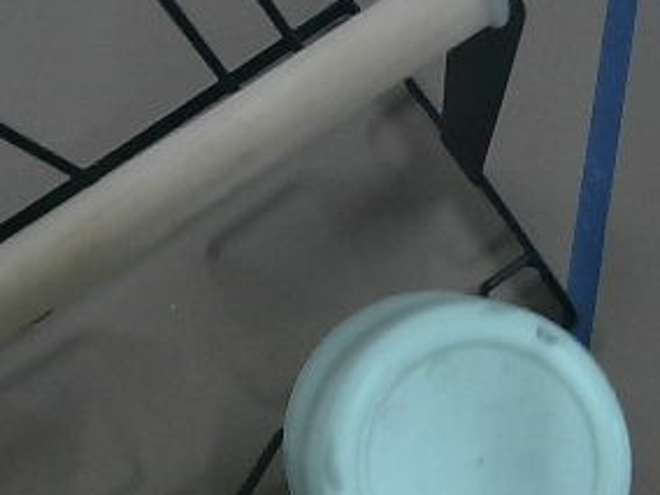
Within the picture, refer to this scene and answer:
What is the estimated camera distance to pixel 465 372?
0.650ft

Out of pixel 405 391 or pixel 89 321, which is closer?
pixel 405 391

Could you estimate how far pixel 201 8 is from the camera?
0.38 m

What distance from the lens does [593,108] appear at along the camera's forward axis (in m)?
0.36

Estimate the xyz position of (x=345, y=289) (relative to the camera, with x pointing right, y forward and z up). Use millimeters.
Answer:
(5, 360, -14)

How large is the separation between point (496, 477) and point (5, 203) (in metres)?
0.23

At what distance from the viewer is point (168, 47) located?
14.73 inches

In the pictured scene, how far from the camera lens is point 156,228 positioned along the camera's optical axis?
184mm

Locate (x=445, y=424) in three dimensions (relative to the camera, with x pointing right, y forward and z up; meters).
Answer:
(0.021, 0.198, -0.032)

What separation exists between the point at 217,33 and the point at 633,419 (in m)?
0.19

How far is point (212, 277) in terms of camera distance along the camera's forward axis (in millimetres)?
363

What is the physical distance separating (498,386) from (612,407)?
0.02 meters

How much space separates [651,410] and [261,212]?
0.14 meters

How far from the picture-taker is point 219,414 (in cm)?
35.7

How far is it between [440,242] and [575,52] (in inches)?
3.17

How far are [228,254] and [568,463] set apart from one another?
0.19 metres

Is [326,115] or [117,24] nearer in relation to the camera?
[326,115]

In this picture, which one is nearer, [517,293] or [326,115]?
[326,115]

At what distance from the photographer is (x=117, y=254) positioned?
18.4 centimetres

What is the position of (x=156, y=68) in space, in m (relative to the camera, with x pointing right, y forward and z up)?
(-0.060, 0.374, 0.062)

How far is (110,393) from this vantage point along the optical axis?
36.0cm
